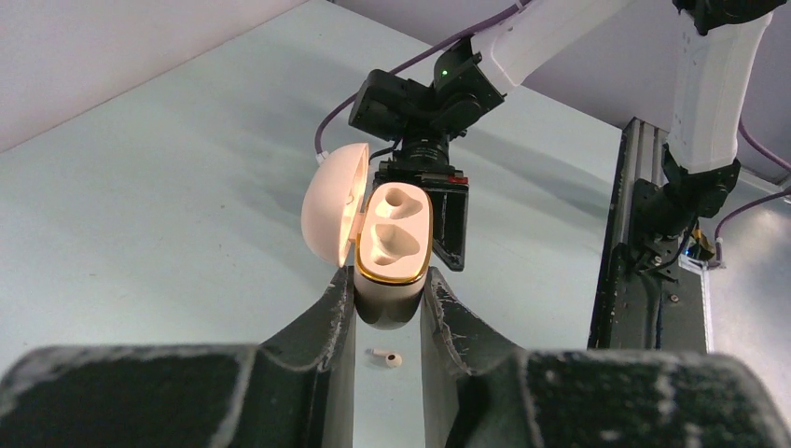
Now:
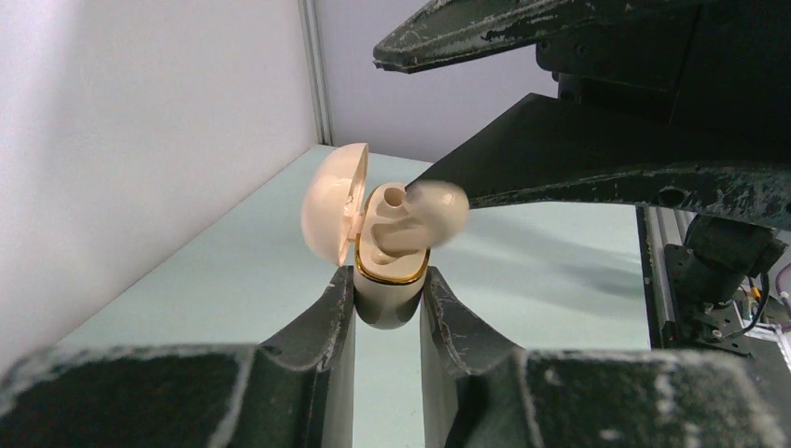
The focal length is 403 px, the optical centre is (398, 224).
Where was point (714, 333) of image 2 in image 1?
[656, 259]
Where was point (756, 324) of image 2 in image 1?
[689, 258]
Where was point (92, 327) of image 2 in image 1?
[62, 134]
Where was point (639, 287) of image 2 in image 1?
[604, 209]
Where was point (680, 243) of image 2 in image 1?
[650, 179]
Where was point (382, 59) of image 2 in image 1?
moved
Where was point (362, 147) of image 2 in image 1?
moved
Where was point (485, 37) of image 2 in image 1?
moved
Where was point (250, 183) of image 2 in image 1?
[240, 21]
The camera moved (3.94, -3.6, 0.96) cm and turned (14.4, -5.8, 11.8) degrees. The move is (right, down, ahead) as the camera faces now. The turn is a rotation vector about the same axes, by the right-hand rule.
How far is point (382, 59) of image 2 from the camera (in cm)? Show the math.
In image 1: it moved, so can't triangulate
Estimated depth ≈ 9.8 cm
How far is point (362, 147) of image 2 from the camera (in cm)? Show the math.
In image 1: it moved, so can't triangulate
Estimated depth ≈ 13.7 cm
